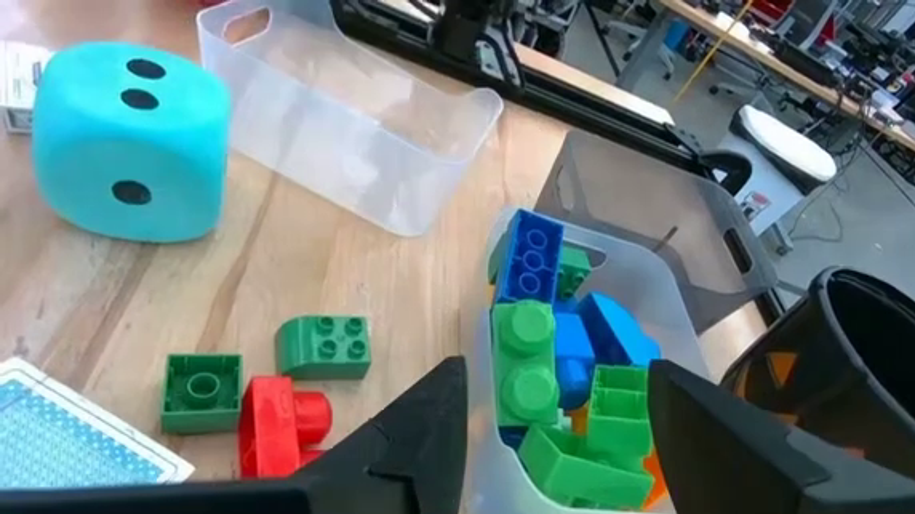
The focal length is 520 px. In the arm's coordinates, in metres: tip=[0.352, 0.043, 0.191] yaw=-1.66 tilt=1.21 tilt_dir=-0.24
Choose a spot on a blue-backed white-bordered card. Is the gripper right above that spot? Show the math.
Blue-backed white-bordered card: at (72, 425)
Where the gripper would land: below the image
Error right in the image ≈ -0.141 m
Error up in the image ≈ 0.051 m
Image right, in the arm's axes = (cos(yaw), sin(yaw)) = (cos(-1.66), sin(-1.66)) = (-0.089, -0.996)
Image up, in the arm's axes = (-sin(yaw), cos(yaw)) = (0.996, -0.089)
Move = error right * image right + error up * image up = -0.141 * (-0.089, -0.996) + 0.051 * (0.996, -0.089) = (0.063, 0.136) m
Goal = tip + move = (0.352, 0.043) + (0.063, 0.136) = (0.415, 0.179) m
Distance to move = sqrt(0.063^2 + 0.136^2) = 0.150 m
Lined up (within 0.02 m)? 0.150 >= 0.02, so no
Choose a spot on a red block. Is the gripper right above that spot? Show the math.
Red block: at (288, 425)
Where the gripper would land: below the image
Error right in the image ≈ -0.060 m
Error up in the image ≈ 0.063 m
Image right, in the arm's axes = (cos(yaw), sin(yaw)) = (cos(-1.66), sin(-1.66)) = (-0.089, -0.996)
Image up, in the arm's axes = (-sin(yaw), cos(yaw)) = (0.996, -0.089)
Move = error right * image right + error up * image up = -0.060 * (-0.089, -0.996) + 0.063 * (0.996, -0.089) = (0.068, 0.054) m
Goal = tip + move = (0.352, 0.043) + (0.068, 0.054) = (0.420, 0.097) m
Distance to move = sqrt(0.068^2 + 0.054^2) = 0.087 m
Lined up (within 0.02 m)? 0.087 >= 0.02, so no
